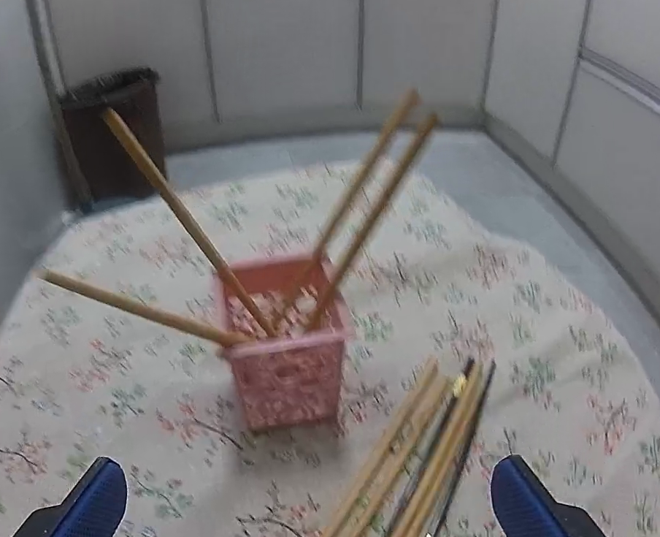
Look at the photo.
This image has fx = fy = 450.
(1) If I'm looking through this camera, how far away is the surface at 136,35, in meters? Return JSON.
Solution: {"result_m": 0.972}
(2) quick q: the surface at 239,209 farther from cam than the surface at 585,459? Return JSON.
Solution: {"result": true}
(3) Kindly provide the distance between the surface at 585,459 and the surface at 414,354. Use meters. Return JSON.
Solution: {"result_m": 0.166}
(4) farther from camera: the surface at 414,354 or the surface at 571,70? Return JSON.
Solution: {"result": "surface at 571,70"}
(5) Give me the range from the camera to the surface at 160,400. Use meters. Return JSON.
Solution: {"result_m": 0.319}
